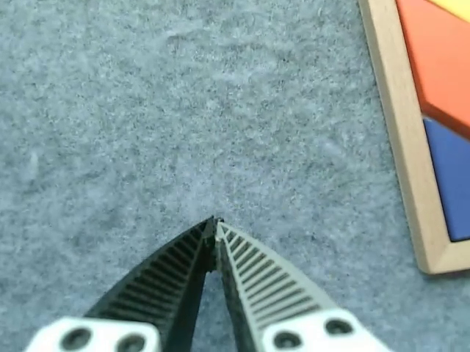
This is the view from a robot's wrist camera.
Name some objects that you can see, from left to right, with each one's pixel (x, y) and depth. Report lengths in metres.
wooden puzzle tray: [419, 50], 0.128 m
orange puzzle piece: [438, 40], 0.127 m
blue puzzle piece: [450, 152], 0.126 m

